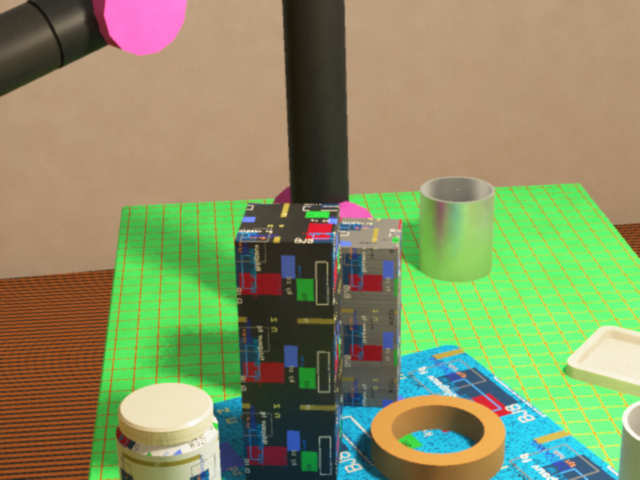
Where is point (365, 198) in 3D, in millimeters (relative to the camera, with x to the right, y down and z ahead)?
(56, -51, 1615)

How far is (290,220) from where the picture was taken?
0.995m

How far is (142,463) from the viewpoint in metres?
0.926

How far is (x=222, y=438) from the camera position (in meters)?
1.103

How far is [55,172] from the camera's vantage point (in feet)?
10.901

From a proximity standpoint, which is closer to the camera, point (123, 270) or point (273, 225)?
point (273, 225)

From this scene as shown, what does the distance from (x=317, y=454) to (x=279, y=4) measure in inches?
92.87

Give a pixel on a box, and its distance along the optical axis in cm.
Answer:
[290, 340], 98.9 cm

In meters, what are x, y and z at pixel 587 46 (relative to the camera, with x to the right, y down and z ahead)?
(0.706, -0.511, 3.448)

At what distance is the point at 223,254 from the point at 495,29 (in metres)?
2.079

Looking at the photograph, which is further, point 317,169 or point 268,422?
point 317,169

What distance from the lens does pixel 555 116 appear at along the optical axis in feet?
11.512

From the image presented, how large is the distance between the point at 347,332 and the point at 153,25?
30.6 centimetres

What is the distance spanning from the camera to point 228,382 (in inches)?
47.02

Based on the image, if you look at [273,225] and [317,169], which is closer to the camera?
[273,225]

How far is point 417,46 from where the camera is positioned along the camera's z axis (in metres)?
3.365

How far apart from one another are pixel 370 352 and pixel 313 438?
0.420 feet

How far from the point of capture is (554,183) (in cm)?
358.5
